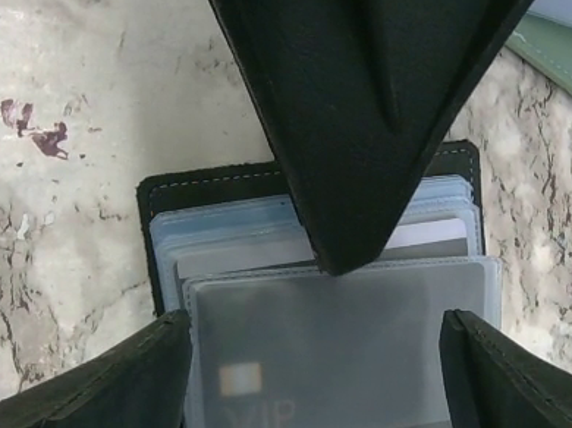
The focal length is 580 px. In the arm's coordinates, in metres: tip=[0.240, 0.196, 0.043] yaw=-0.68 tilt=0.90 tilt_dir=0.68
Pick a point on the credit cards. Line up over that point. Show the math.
Credit cards: at (324, 378)
Spot straight below the gripper: (309, 319)
Error right in the image ≈ 0.005 m
Error up in the image ≈ -0.018 m
Image right, in the arm's axes = (cos(yaw), sin(yaw)) = (cos(-0.68), sin(-0.68)) = (0.778, -0.629)
Image up, in the arm's axes = (-sin(yaw), cos(yaw)) = (0.629, 0.778)
Move = error right × image right + error up × image up = 0.005 × (0.778, -0.629) + (-0.018) × (0.629, 0.778) = (-0.007, -0.017) m
Goal = tip + move = (0.240, 0.196) + (-0.007, -0.017) = (0.233, 0.179) m
Distance to move = √((-0.007)² + (-0.017)²) = 0.018 m
Already lined up (within 0.02 m)? 0.018 < 0.02, so yes
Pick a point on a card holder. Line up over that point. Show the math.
Card holder: at (159, 210)
Spot straight below the gripper: (309, 319)
Error right in the image ≈ -0.041 m
Error up in the image ≈ 0.031 m
Image right, in the arm's axes = (cos(yaw), sin(yaw)) = (cos(-0.68), sin(-0.68)) = (0.778, -0.629)
Image up, in the arm's axes = (-sin(yaw), cos(yaw)) = (0.629, 0.778)
Move = error right × image right + error up × image up = -0.041 × (0.778, -0.629) + 0.031 × (0.629, 0.778) = (-0.012, 0.050) m
Goal = tip + move = (0.240, 0.196) + (-0.012, 0.050) = (0.228, 0.246) m
Distance to move = √((-0.012)² + 0.050²) = 0.051 m
Already lined up (within 0.02 m)? 0.051 ≥ 0.02, so no
